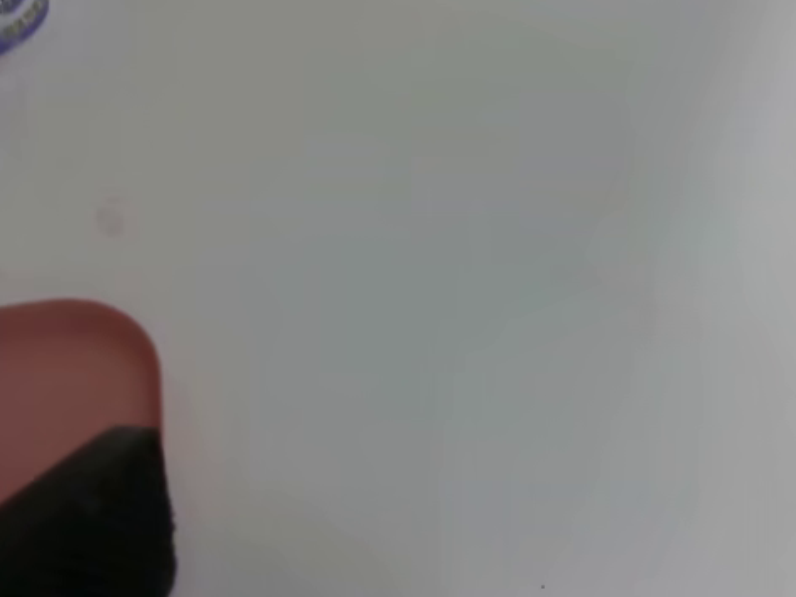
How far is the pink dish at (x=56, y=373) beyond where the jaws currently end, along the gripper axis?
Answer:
Around 249 mm
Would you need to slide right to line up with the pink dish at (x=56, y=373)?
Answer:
No
